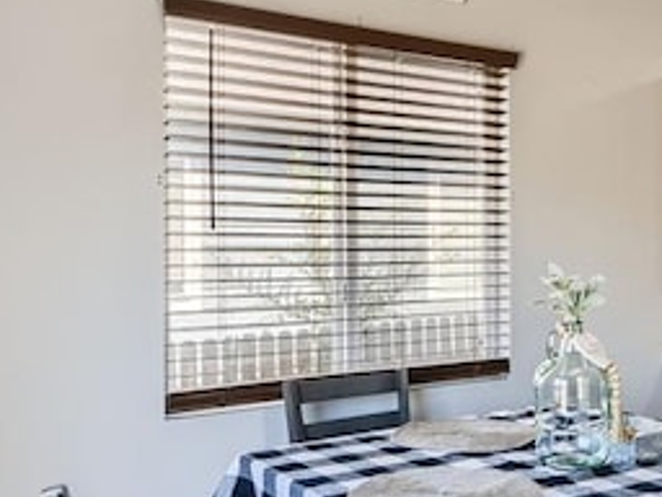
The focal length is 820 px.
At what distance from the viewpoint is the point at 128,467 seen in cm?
239

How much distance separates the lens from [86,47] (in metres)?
2.35

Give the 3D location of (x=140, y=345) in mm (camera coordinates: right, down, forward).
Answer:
(-487, 262, 2391)

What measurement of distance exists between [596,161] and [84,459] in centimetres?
200

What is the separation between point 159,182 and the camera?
2.41 m

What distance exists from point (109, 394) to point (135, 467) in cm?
21

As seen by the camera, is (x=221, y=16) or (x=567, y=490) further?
(x=221, y=16)

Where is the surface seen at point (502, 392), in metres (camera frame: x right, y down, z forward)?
(0.62, 0.51, 2.88)

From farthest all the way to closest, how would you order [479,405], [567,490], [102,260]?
[479,405]
[102,260]
[567,490]

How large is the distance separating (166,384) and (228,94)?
0.83 metres

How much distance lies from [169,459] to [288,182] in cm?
85

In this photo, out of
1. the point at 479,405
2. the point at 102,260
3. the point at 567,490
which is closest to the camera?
the point at 567,490

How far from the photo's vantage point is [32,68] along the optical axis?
230 centimetres

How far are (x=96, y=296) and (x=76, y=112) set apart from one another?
1.58 ft

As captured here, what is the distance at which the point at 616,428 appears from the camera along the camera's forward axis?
181cm

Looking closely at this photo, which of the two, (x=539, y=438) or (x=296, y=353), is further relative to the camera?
(x=296, y=353)

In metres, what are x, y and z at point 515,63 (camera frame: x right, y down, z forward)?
(0.66, -0.66, 2.89)

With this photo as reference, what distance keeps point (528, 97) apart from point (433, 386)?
1.10 m

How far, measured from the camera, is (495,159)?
9.46 ft

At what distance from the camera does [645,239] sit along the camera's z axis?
3.17m

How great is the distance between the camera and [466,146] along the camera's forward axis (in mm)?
2836

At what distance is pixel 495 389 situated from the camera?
2869 mm
